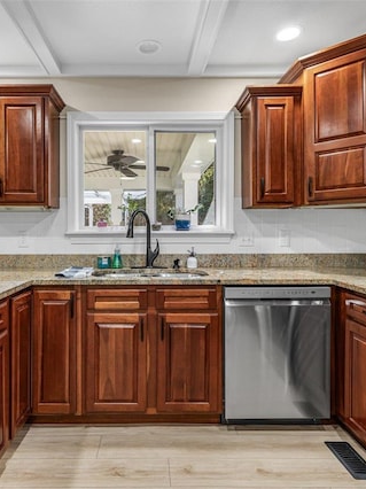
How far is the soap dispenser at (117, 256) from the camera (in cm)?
299.4
